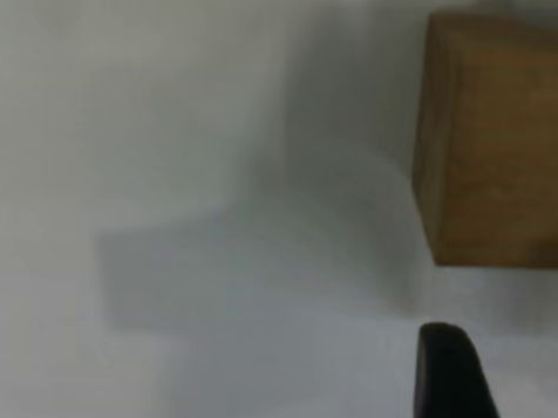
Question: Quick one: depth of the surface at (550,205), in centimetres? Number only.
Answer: 9.6

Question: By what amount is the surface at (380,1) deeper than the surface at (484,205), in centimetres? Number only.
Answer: 3.3

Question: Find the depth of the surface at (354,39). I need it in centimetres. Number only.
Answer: 13.3

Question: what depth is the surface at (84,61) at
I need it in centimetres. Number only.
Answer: 13.7

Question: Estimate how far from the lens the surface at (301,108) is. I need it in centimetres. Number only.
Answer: 13.9

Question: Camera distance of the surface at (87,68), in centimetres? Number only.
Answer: 13.8

